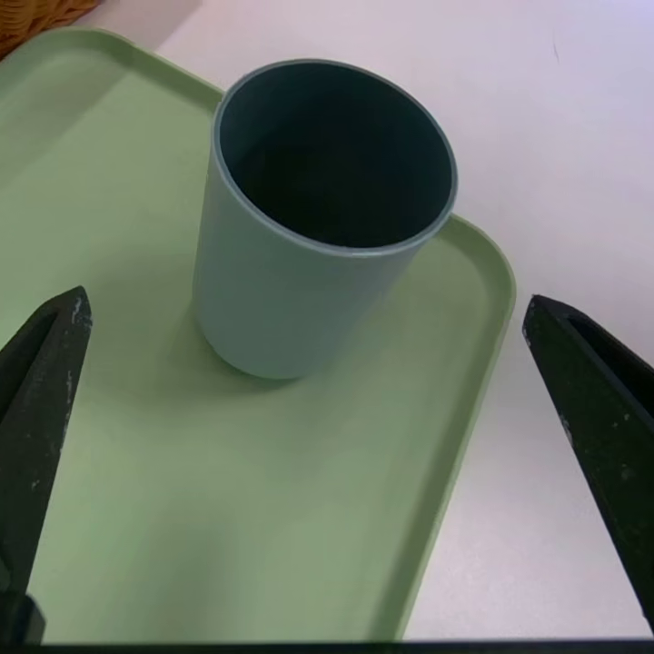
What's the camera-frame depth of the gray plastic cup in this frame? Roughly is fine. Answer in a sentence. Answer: Measured from the camera, the gray plastic cup is 21 centimeters away.
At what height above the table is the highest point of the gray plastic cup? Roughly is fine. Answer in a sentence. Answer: Measured up from the table, the highest point of the gray plastic cup is at 11 centimeters.
